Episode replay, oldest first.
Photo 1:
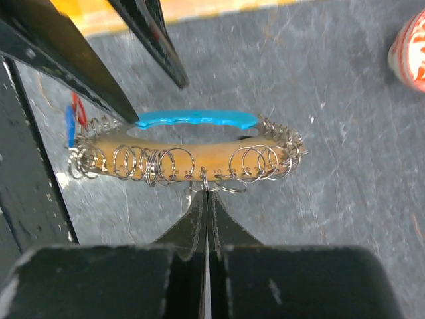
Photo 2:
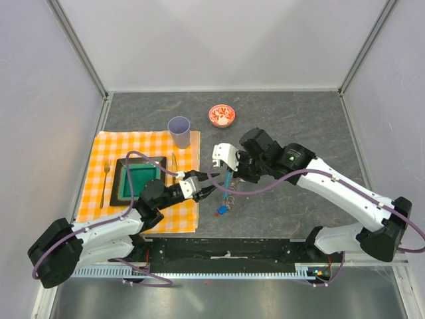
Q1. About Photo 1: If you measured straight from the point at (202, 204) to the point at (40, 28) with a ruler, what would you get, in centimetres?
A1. 9

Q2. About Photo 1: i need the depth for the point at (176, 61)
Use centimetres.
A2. 11

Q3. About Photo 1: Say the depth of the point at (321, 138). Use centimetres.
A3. 38

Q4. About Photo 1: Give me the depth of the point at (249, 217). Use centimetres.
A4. 38

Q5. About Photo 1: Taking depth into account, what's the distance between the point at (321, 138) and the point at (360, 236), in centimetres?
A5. 20

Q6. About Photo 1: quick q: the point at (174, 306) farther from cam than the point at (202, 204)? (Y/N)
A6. N

